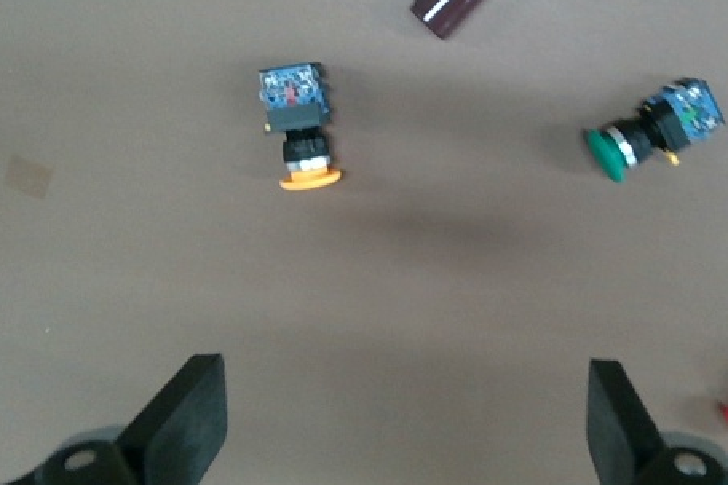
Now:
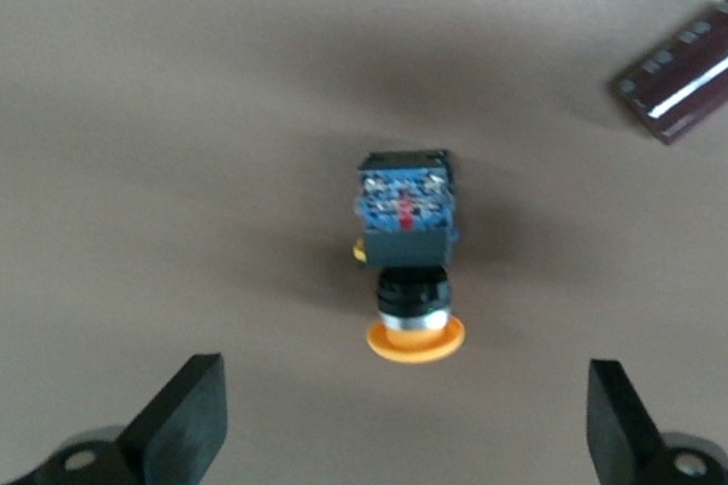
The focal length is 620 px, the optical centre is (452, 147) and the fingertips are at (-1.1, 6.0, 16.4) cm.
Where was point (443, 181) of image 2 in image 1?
[310, 73]
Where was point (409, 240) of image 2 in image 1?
[295, 112]
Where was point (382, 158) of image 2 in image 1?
[274, 67]
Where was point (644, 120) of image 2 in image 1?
[429, 27]
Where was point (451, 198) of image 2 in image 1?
[317, 84]
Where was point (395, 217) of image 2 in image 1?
[284, 98]
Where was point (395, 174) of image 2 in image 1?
[281, 72]
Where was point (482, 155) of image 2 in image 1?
[339, 62]
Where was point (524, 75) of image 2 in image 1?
[357, 9]
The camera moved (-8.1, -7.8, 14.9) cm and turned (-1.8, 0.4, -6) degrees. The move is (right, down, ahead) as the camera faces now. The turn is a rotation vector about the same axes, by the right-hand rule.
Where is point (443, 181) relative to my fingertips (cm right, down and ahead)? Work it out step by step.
In image 1: (310, 73)
Lens distortion: small
Without the rotation = (310, 73) rotated by (1.8, -0.4, 6) degrees = (314, 38)
Shift in y = 38 − 181 = -143 px
Pixels from centre = 38 − 147 = -109 px
Depth = (focal length × move down − pixels from centre × move ahead) / shift = (620 × (-7.8) − (-109) × 14.9) / (-143) = (-4836 − (-1624.1)) / (-143) = -3211.9 / (-143) = 22.5 cm
Right of the camera = (x − centre x) × depth / focal length = (443 − 452) × 22.5 / 620 = -0.3 cm
Down from the camera = (y − centre y) × depth / focal length = (181 − 147) × 22.5 / 620 = 1.2 cm
From the fingertips = (right, down, depth) − fingertips = (-0.3, 1.2, 22.5) − (-1.1, 6.0, 16.4) = (0.8, -4.8, 6.1) cm
Between the fingers? no
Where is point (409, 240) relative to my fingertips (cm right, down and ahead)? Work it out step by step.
In image 1: (295, 112)
Lens distortion: small
Without the rotation = (295, 112) rotated by (1.8, -0.4, 6) degrees = (296, 76)
Shift in y = 76 − 240 = -164 px
Pixels from centre = 76 − 147 = -71 px
Depth = (focal length × move down − pixels from centre × move ahead) / shift = (620 × (-7.8) − (-71) × 14.9) / (-164) = (-4836 − (-1057.9)) / (-164) = -3778.1 / (-164) = 23.0 cm
Right of the camera = (x − centre x) × depth / focal length = (409 − 452) × 23.0 / 620 = -1.6 cm
Down from the camera = (y − centre y) × depth / focal length = (240 − 147) × 23.0 / 620 = 3.5 cm
From the fingertips = (right, down, depth) − fingertips = (-1.6, 3.5, 23.0) − (-1.1, 6.0, 16.4) = (-0.5, -2.5, 6.6) cm
Between the fingers? no
